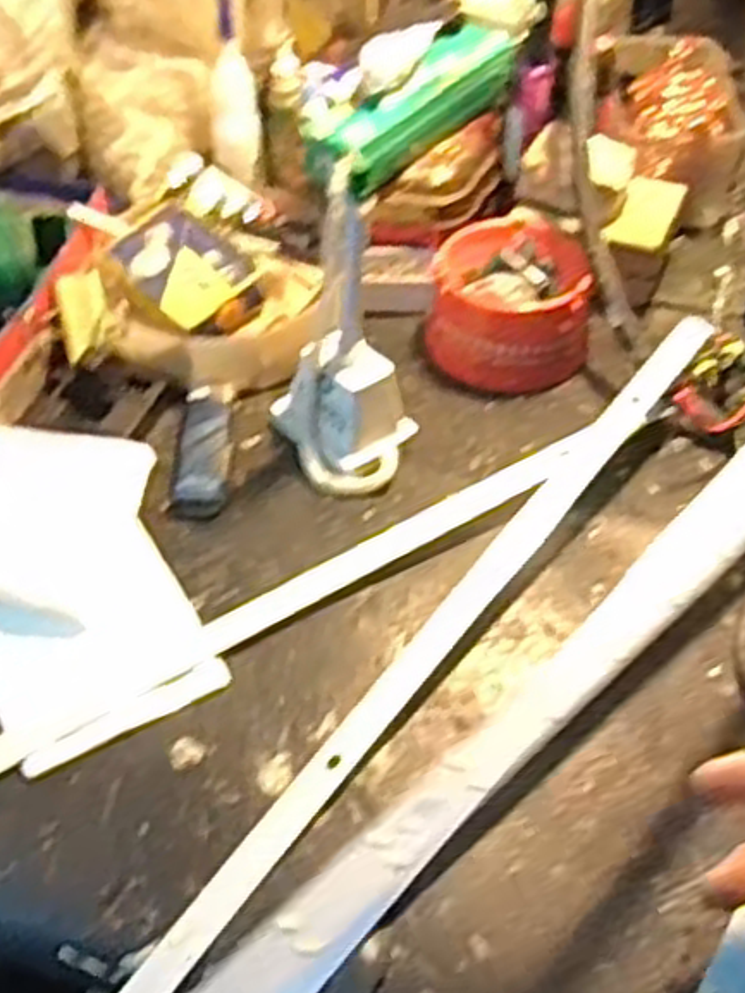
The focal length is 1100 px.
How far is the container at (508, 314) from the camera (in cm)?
57.9
